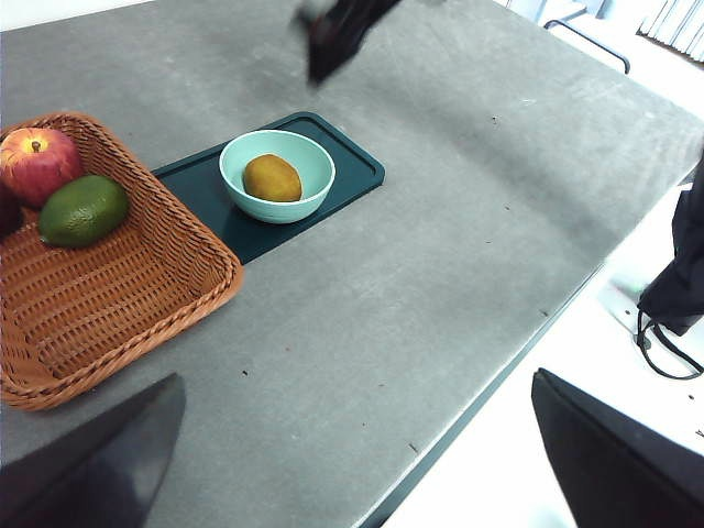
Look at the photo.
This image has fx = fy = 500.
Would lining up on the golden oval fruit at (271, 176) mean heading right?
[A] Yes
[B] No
B
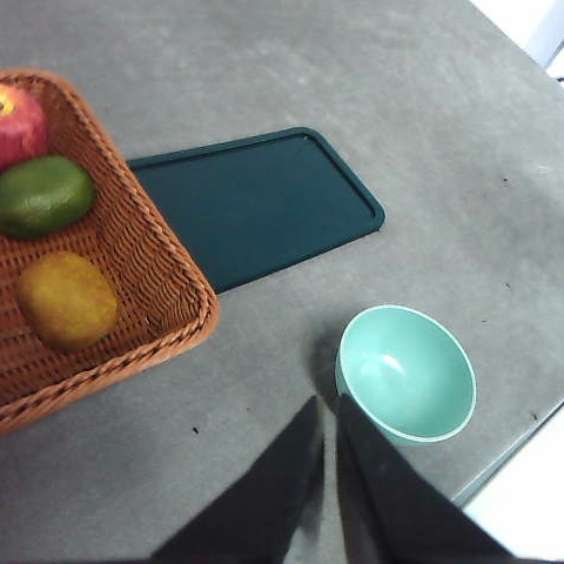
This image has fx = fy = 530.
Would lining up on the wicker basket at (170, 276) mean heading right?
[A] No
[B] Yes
A
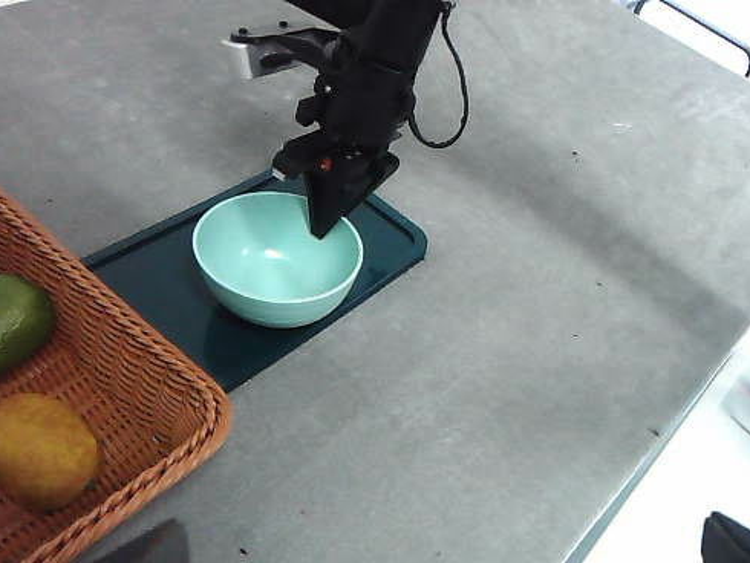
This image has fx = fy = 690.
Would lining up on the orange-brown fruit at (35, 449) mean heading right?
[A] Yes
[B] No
B
